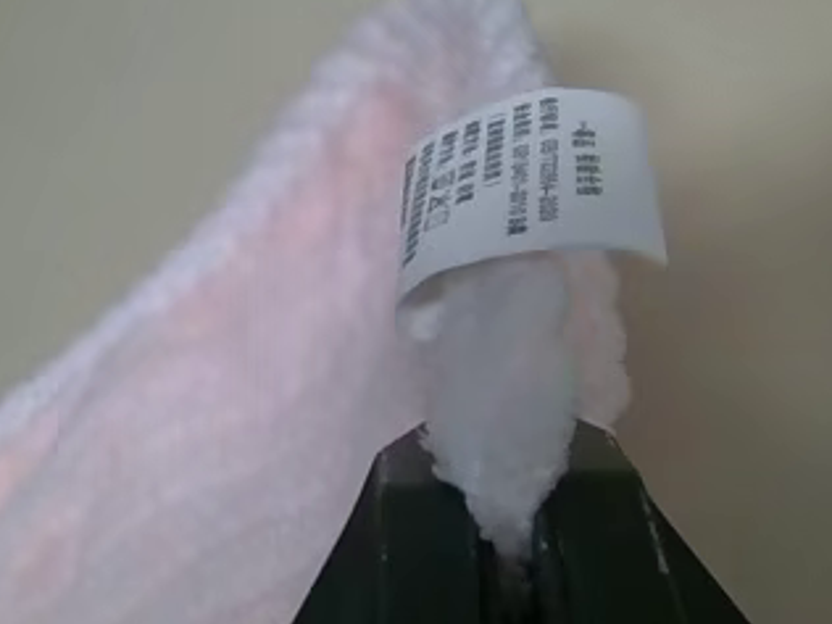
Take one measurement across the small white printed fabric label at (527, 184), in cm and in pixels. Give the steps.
Actual size ≈ 2.4 cm
Edge pixels: (399, 202), (652, 168)
Size in pixels = √((652 − 399)² + (202 − 168)²) = 255 px
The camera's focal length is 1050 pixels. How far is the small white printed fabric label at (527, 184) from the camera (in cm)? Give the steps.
Depth = focal length × actual size / size in pixels = 1050 × 2.4 / 255 = 9.9 cm
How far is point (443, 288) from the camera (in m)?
0.091
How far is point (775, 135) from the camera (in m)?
0.140
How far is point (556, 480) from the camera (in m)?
0.074
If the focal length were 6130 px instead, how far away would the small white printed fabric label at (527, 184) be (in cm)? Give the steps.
Depth = focal length × actual size / size in pixels = 6130 × 2.4 / 255 = 57.7 cm
